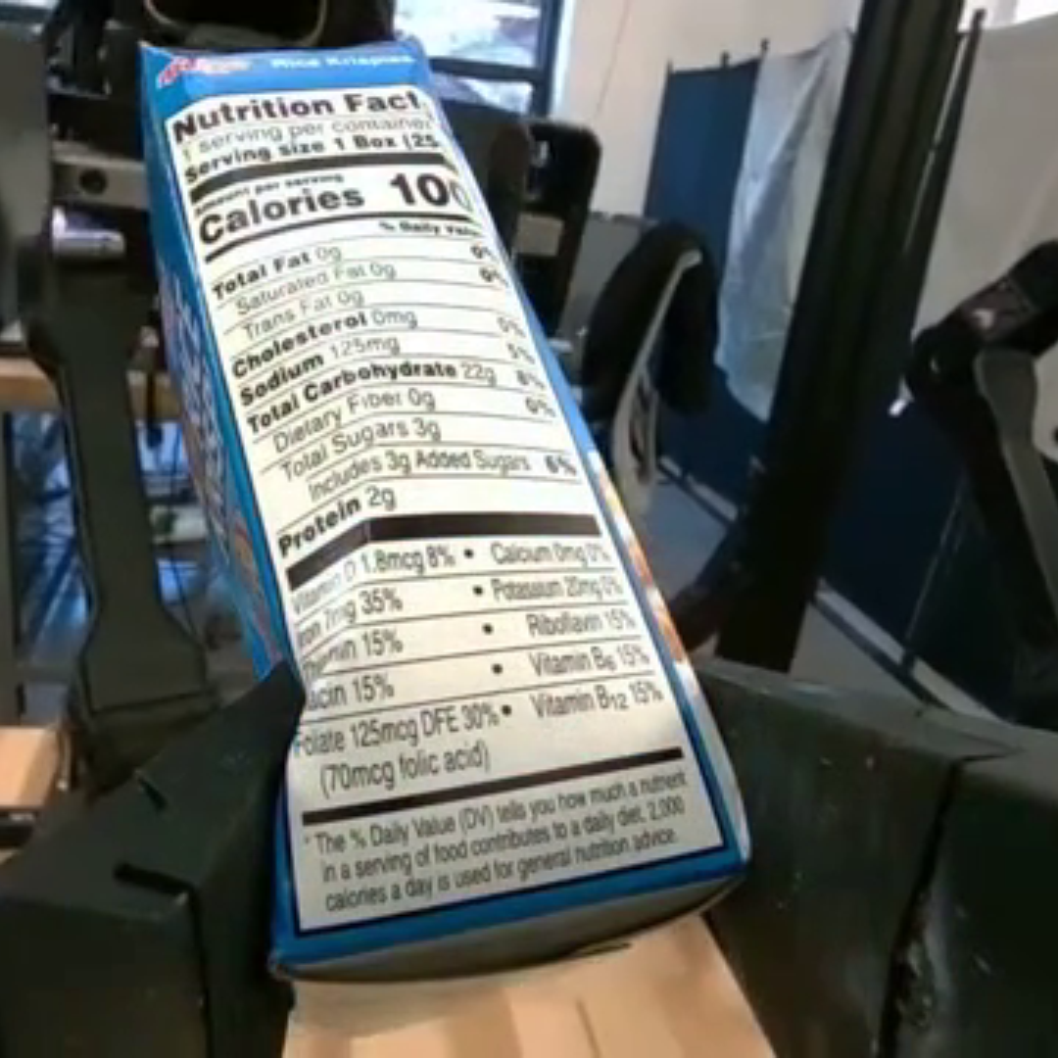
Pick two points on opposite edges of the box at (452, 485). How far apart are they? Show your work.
Physical size: about 4.5 cm
Opposite edges: (210, 527), (601, 460)
Apparent size = sqrt((601 - 210)^2 + (527 - 460)^2) = 397 px
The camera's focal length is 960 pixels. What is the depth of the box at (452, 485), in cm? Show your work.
Depth = focal length * physical size / apparent size = 960 * 4.5 / 397 = 10.9 cm
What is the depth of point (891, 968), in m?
0.06
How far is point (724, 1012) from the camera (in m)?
0.57
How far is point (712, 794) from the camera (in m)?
0.09
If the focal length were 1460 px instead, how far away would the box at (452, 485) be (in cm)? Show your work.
Depth = focal length * physical size / apparent size = 1460 * 4.5 / 397 = 16.5 cm
